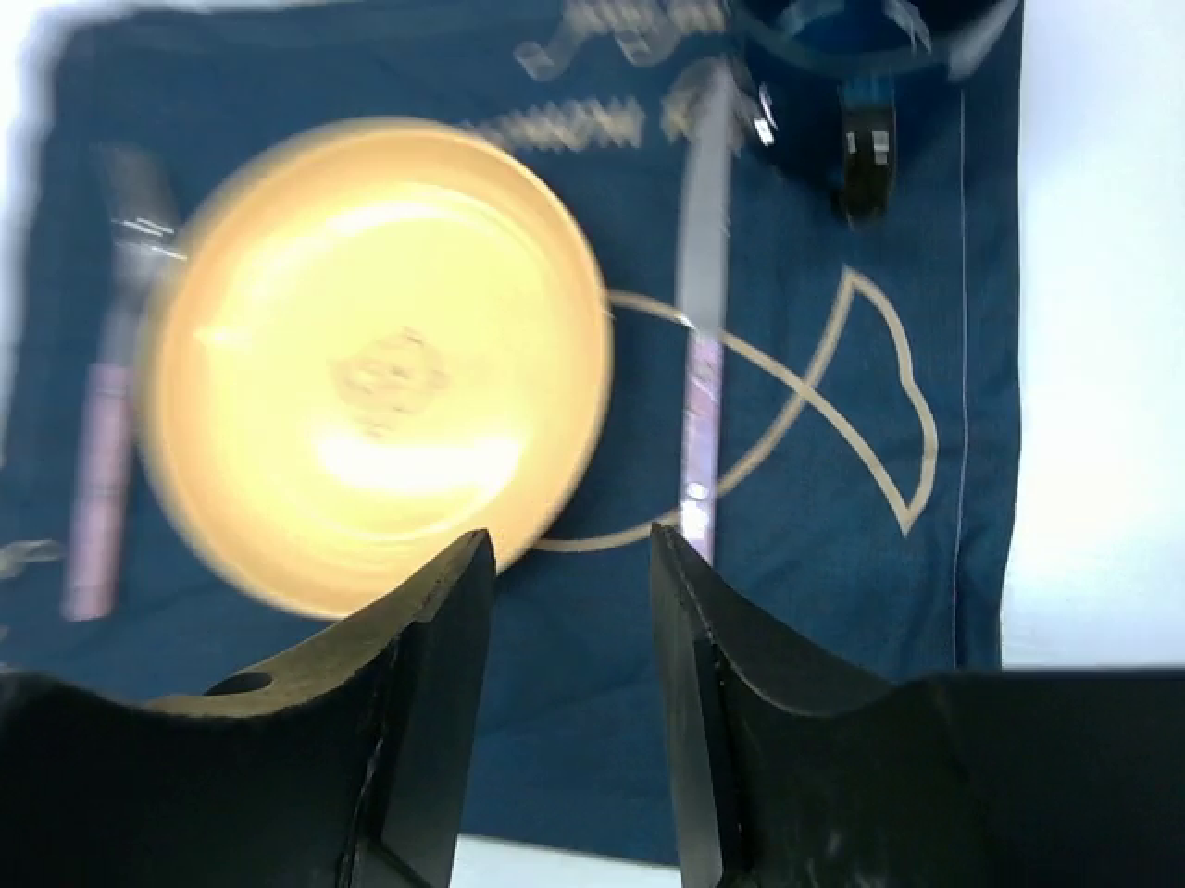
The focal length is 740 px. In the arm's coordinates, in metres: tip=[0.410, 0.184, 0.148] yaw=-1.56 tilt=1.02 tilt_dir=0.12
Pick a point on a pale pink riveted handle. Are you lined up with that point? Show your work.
Pale pink riveted handle: pixel (104, 457)
Going straight down, the gripper lands at: (648, 546)
Gap right in the image: about -0.249 m
Gap up in the image: about 0.044 m
Image right, in the arm's axes = (cos(yaw), sin(yaw)) = (cos(-1.56), sin(-1.56)) = (0.011, -1.000)
Image up, in the arm's axes = (-sin(yaw), cos(yaw)) = (1.000, 0.011)
Move = gap right * image right + gap up * image up = -0.249 * (0.011, -1.000) + 0.044 * (1.000, 0.011) = (0.041, 0.249) m
Target = tip + move = (0.410, 0.184) + (0.041, 0.249) = (0.451, 0.433) m
Distance to move = sqrt(0.041^2 + 0.249^2) = 0.252 m
Lined up (within 0.02 m)? 0.252 >= 0.02, so no
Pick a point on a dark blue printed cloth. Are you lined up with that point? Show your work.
Dark blue printed cloth: pixel (874, 406)
Going straight down, the gripper lands at: (648, 546)
Gap right in the image: about 0.085 m
Gap up in the image: about 0.049 m
Image right, in the arm's axes = (cos(yaw), sin(yaw)) = (cos(-1.56), sin(-1.56)) = (0.011, -1.000)
Image up, in the arm's axes = (-sin(yaw), cos(yaw)) = (1.000, 0.011)
Move = gap right * image right + gap up * image up = 0.085 * (0.011, -1.000) + 0.049 * (1.000, 0.011) = (0.050, -0.084) m
Target = tip + move = (0.410, 0.184) + (0.050, -0.084) = (0.460, 0.100) m
Distance to move = sqrt(0.050^2 + (-0.084)^2) = 0.098 m
Lined up (within 0.02 m)? 0.098 >= 0.02, so no
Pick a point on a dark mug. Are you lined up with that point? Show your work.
Dark mug: pixel (845, 82)
Going straight down, the gripper lands at: (648, 546)
Gap right in the image: about 0.069 m
Gap up in the image: about 0.132 m
Image right, in the arm's axes = (cos(yaw), sin(yaw)) = (cos(-1.56), sin(-1.56)) = (0.011, -1.000)
Image up, in the arm's axes = (-sin(yaw), cos(yaw)) = (1.000, 0.011)
Move = gap right * image right + gap up * image up = 0.069 * (0.011, -1.000) + 0.132 * (1.000, 0.011) = (0.133, -0.068) m
Target = tip + move = (0.410, 0.184) + (0.133, -0.068) = (0.543, 0.116) m
Distance to move = sqrt(0.133^2 + (-0.068)^2) = 0.149 m
Lined up (within 0.02 m)? 0.149 >= 0.02, so no
